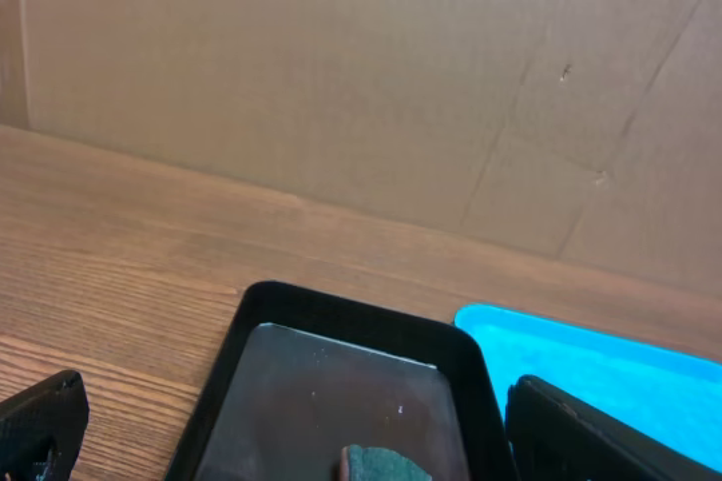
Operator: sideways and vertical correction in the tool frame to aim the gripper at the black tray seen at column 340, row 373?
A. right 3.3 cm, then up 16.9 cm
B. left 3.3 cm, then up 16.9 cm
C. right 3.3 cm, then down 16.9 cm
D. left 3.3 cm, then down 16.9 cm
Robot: C
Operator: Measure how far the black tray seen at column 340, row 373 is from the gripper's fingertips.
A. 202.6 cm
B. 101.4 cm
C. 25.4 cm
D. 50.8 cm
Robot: C
